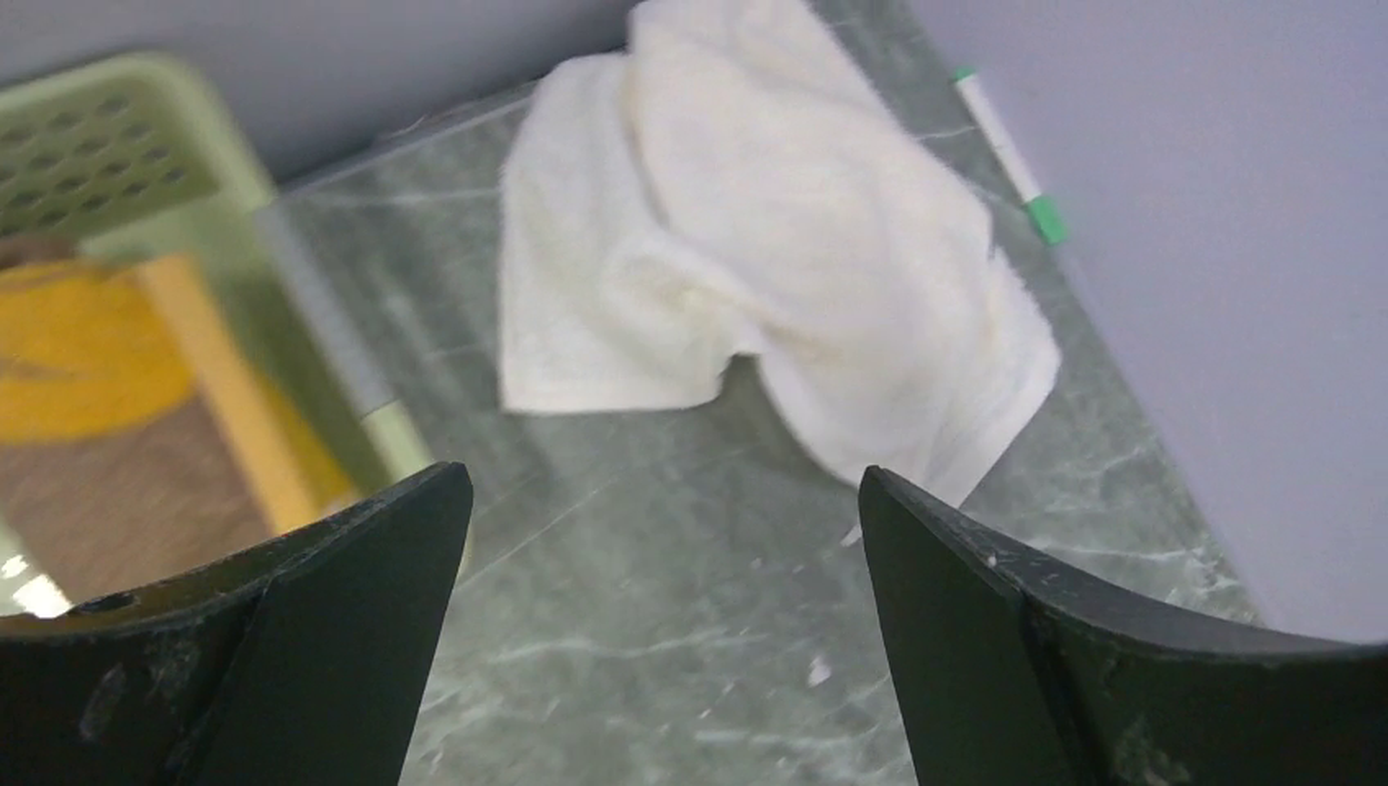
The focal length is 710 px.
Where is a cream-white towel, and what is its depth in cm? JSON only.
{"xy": [770, 246], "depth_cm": 34.3}
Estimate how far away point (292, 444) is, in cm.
26.4
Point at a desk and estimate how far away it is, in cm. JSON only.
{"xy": [655, 655], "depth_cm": 33.1}
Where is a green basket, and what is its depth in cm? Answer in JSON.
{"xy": [99, 149], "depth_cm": 25.5}
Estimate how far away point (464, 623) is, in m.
0.310
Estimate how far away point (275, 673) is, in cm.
8.1
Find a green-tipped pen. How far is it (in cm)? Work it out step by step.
Location: (1000, 149)
Edge pixels: (960, 69), (1060, 242)
Span in pixels = sqrt((1060 - 960)^2 + (242 - 69)^2) = 200 px
Physical span ≈ 12.4 cm
Depth = focal length * physical span / span in pixels = 710 * 12.4 / 200 = 44.0 cm
